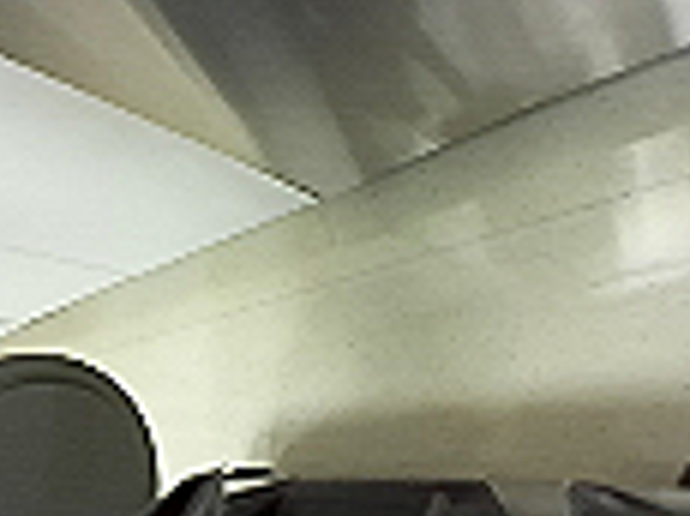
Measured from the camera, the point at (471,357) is 71.1 centimetres away.
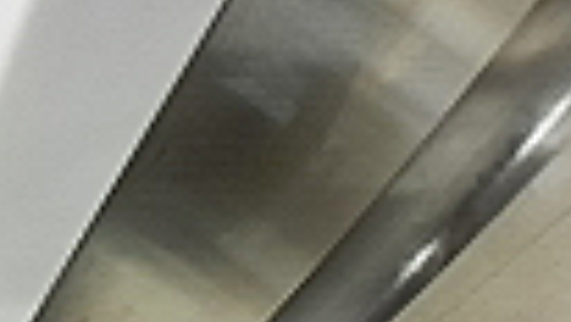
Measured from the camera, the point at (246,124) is 13.4 centimetres away.
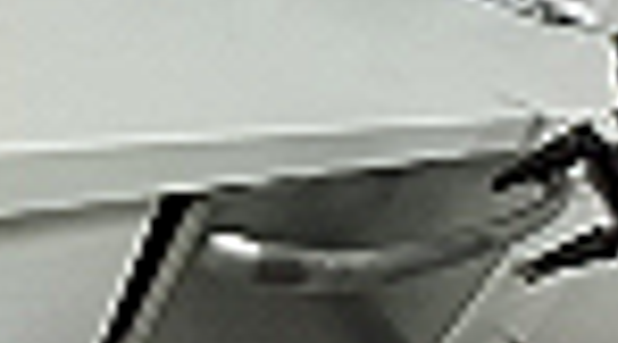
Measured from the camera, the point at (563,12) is 128.0 centimetres away.
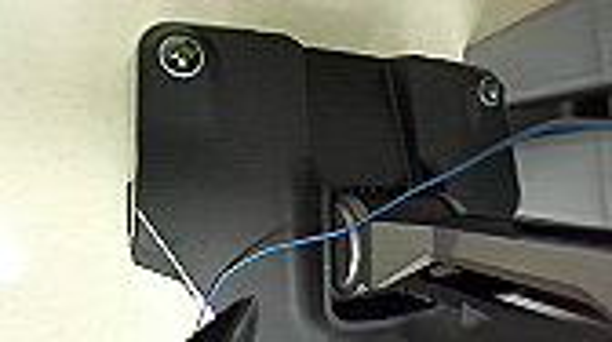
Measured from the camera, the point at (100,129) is 64.5 centimetres away.
